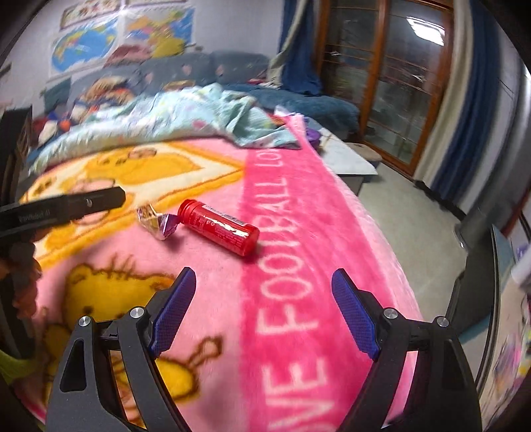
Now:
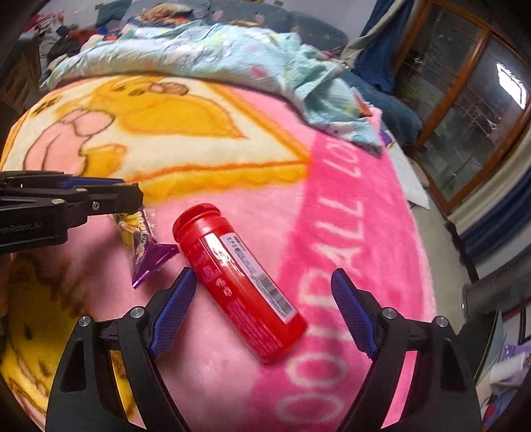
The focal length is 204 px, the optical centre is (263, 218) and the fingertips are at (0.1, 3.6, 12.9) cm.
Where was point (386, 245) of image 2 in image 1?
[309, 194]
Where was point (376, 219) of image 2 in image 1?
[299, 183]
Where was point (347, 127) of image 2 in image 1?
[268, 138]
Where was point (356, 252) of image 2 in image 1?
[285, 202]
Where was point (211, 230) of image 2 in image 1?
[196, 207]
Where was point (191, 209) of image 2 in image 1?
[184, 201]
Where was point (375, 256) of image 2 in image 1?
[300, 201]
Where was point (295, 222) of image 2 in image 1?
[242, 198]
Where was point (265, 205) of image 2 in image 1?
[223, 195]
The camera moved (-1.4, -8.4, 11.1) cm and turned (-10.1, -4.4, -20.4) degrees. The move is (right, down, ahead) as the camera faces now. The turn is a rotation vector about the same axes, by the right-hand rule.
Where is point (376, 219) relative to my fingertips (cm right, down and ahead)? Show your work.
Match in image 1: (299, 183)
Lens distortion: noticeable, but triangulation still works here
Corrected for the turn = (299, 183) rotated by (10.1, 4.4, 20.4) degrees = (334, 163)
Disparity in y = 163 − 219 = -56 px
Pixels from centre = 163 − 218 = -55 px
Depth = (focal length × move down − pixels from centre × move ahead) / disparity = (204 × (-8.4) − (-55) × 11.1) / (-56) = (-1713.6 − (-610.5)) / (-56) = -1103.1 / (-56) = 19.7 cm
Right of the camera ≈ 12.3 cm
Down from the camera ≈ 0.1 cm
Offset = (right, down, depth) − fingertips = (12.3, 0.1, 19.7) − (0.1, 3.6, 12.9) = (12.2, -3.5, 6.8) cm
If I closed now, would that point be between the fingertips? no
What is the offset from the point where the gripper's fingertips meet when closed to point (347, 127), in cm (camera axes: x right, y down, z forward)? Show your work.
Match in image 1: (268, 138)
Lens distortion: too large to triangulate
Depth ≈ 26.7 cm
Right of the camera ≈ 12.6 cm
Down from the camera ≈ -13.6 cm
Offset = (right, down, depth) − fingertips = (12.6, -13.6, 26.7) − (0.1, 3.6, 12.9) = (12.5, -17.2, 13.8) cm
If I closed now, would that point be between the fingertips? no
